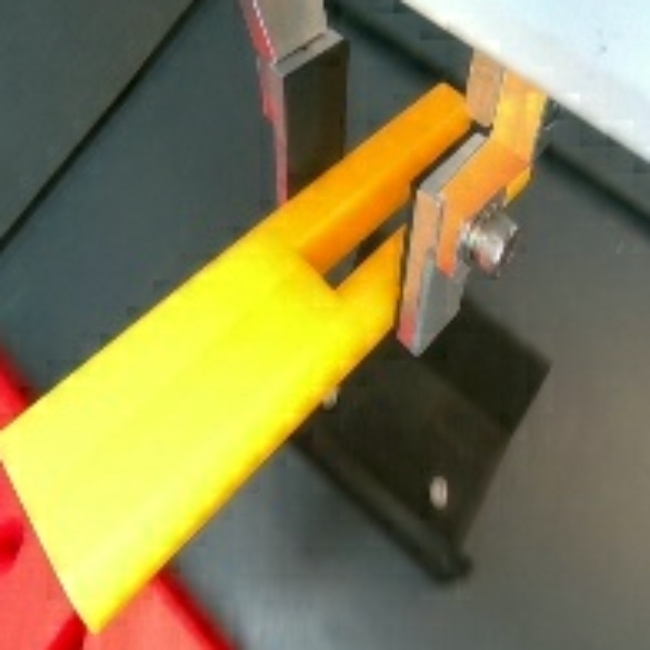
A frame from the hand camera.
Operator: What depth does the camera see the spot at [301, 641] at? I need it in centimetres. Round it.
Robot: 28 cm
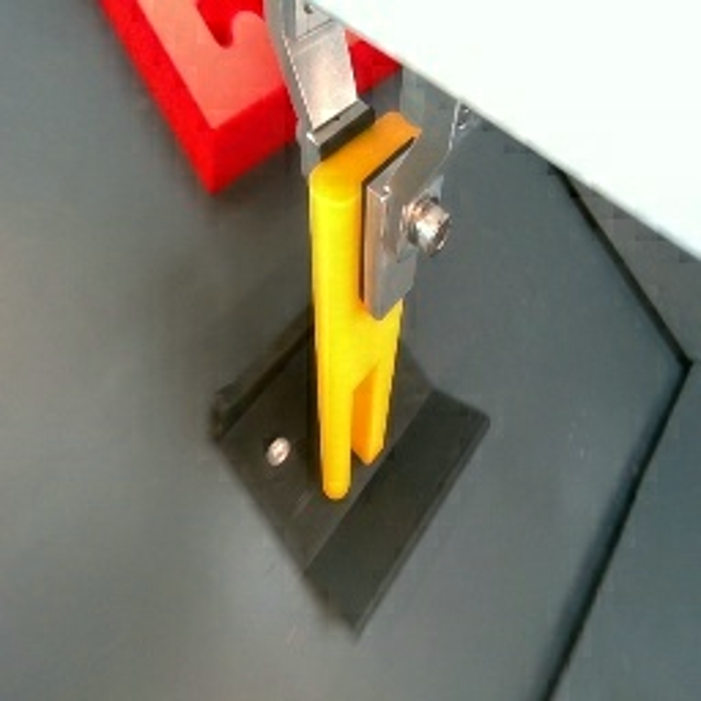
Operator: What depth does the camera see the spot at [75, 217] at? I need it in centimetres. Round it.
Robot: 24 cm
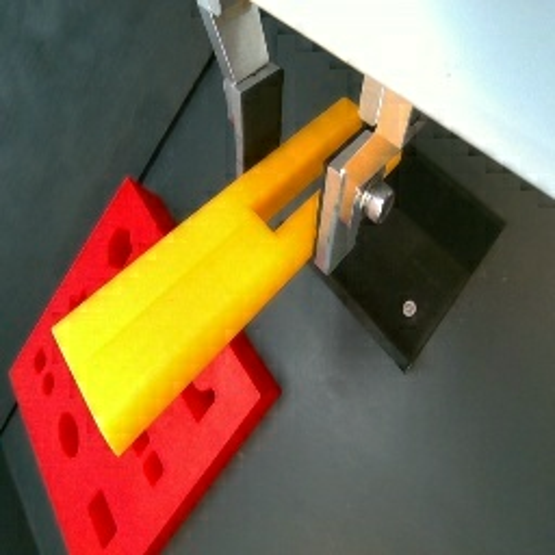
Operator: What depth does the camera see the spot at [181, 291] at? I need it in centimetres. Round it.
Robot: 12 cm
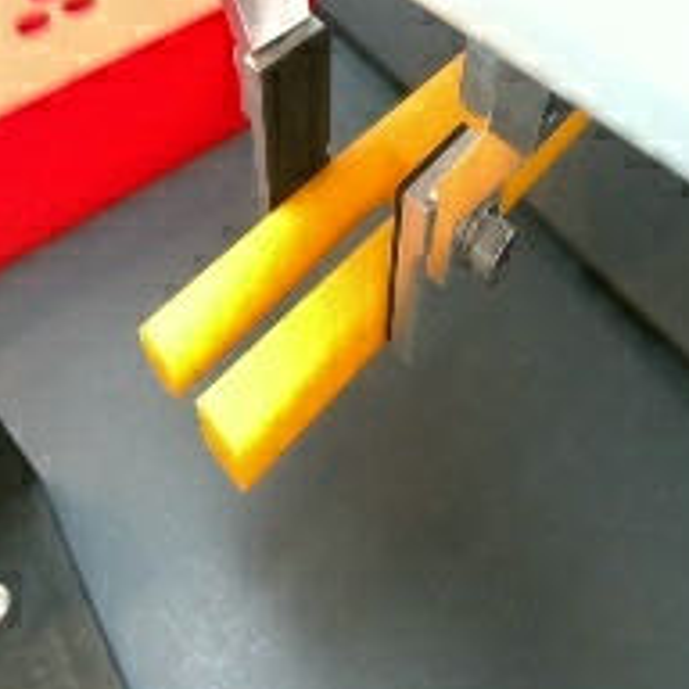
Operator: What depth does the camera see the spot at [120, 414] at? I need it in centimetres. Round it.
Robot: 20 cm
